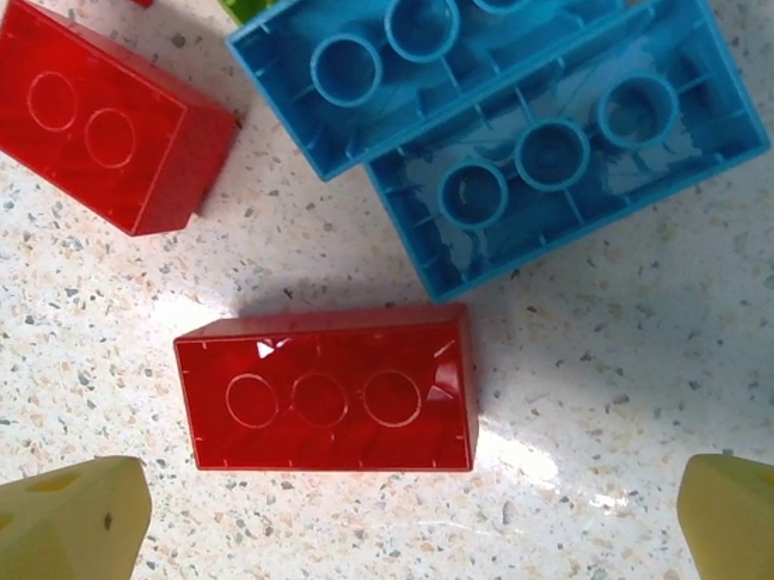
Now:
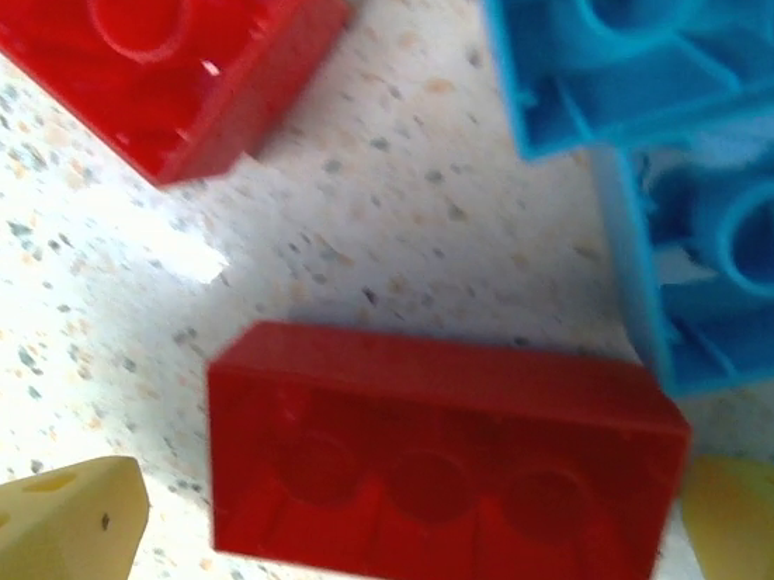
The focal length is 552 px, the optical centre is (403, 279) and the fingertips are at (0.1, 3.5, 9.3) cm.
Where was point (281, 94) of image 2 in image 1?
[206, 174]
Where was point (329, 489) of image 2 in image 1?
[262, 413]
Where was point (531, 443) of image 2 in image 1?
[373, 356]
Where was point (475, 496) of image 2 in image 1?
[347, 400]
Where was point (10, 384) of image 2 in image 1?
[75, 401]
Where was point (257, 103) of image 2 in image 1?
[190, 181]
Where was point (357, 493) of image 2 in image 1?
[278, 412]
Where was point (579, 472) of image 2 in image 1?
[406, 369]
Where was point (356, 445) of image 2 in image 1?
[272, 379]
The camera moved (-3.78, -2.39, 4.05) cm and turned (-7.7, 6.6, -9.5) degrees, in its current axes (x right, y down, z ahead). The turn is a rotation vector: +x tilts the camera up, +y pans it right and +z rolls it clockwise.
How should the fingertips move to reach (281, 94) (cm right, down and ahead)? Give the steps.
Same point in image 1: (206, 174)
Lens distortion: small
With the camera's turn undone = (206, 174) rotated by (7.7, -6.6, 9.5) degrees = (150, 47)
Parallax in x = 150 − 281 = -131 px
Pixels from centre = 150 − 403 = -253 px
Depth = (focal length × move right − pixels from centre × move ahead) / parallax = (552 × (-3.78) − (-253) × 4.05) / (-131) = (-2086.56 − (-1024.65)) / (-131) = -1061.91 / (-131) = 8.1 cm
Right of the camera = (x − centre x) × depth / focal length = (281 − 403) × 8.1 / 552 = -1.8 cm
Down from the camera = (y − centre y) × depth / focal length = (94 − 279) × 8.1 / 552 = -2.7 cm
Offset = (right, down, depth) − fingertips = (-1.8, -2.7, 8.1) − (0.1, 3.5, 9.3) = (-1.9, -6.2, -1.2) cm
Would the fingertips close on that exact spot? no
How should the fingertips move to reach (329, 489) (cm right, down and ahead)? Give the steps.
Same point in image 1: (262, 413)
Lens distortion: small
With the camera's turn undone = (262, 413) rotated by (7.7, -6.6, 9.5) degrees = (181, 310)
Parallax in y = 310 − 489 = -179 px
Pixels from centre = 310 − 279 = 31 px
Depth = (focal length × move down − pixels from centre × move ahead) / parallax = (552 × (-2.39) − 31 × 4.05) / (-179) = (-1319.28 − 125.55) / (-179) = -1444.83 / (-179) = 8.1 cm
Right of the camera = (x − centre x) × depth / focal length = (329 − 403) × 8.1 / 552 = -1.1 cm
Down from the camera = (y − centre y) × depth / focal length = (489 − 279) × 8.1 / 552 = 3.1 cm
Offset = (right, down, depth) − fingertips = (-1.1, 3.1, 8.1) − (0.1, 3.5, 9.3) = (-1.2, -0.4, -1.2) cm
Would the fingertips close on that exact spot? yes
